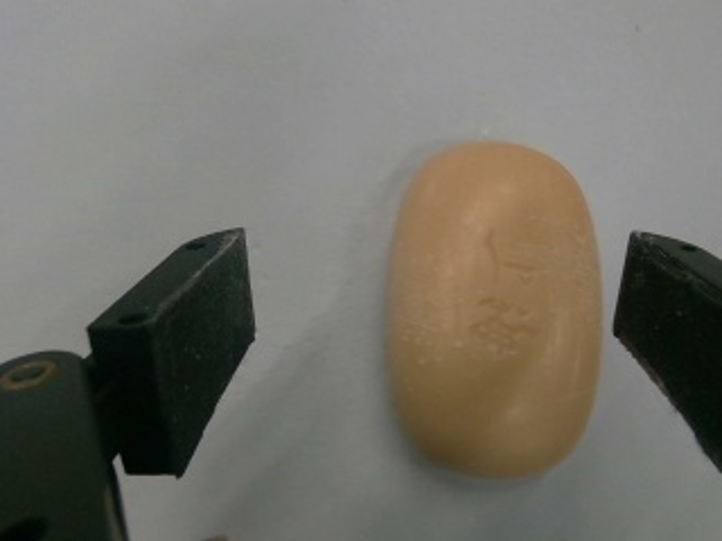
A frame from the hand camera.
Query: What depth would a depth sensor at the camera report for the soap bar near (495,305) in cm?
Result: 12.1
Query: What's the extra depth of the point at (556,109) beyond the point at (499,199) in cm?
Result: 3.1
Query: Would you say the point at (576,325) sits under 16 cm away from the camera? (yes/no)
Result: Yes
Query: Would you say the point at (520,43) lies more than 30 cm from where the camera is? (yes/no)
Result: No
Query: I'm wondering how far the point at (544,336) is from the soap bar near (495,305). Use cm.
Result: 1.5
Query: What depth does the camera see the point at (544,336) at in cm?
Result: 12.0
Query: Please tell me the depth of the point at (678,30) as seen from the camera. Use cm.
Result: 16.4
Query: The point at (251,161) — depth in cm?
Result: 15.8
